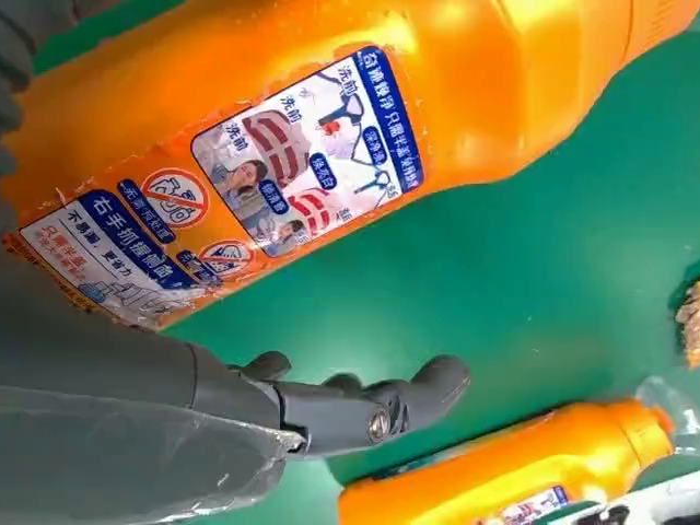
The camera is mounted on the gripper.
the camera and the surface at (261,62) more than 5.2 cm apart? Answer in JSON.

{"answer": true}

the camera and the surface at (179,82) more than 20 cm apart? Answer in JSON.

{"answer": false}

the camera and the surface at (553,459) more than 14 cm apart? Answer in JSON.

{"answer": true}

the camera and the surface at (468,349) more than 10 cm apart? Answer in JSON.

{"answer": true}

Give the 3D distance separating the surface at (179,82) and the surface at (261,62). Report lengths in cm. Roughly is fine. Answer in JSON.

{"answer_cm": 2}

